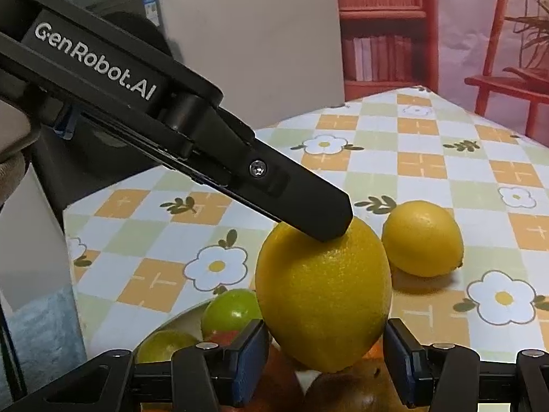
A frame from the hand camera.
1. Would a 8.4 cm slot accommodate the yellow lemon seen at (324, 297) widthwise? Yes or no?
Yes
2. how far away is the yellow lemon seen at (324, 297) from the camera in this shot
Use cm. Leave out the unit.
12.6
